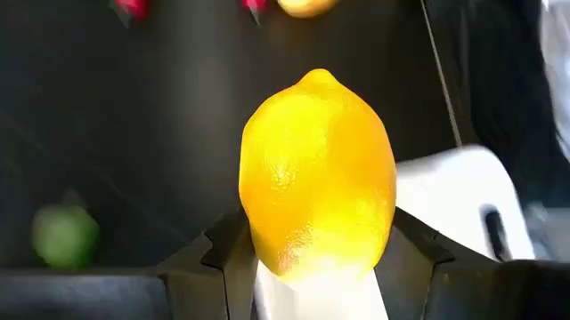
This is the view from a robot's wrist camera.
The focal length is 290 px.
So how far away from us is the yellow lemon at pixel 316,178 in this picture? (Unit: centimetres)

7.2 centimetres, roughly.

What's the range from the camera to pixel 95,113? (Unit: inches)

The depth is 9.0 inches.

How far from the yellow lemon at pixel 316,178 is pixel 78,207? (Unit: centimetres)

It comes to 22.0 centimetres.

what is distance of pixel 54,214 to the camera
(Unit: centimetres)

Depth: 19.4 centimetres.

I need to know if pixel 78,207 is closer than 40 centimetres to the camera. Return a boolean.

True

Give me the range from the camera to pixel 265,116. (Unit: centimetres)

Its depth is about 8.1 centimetres.

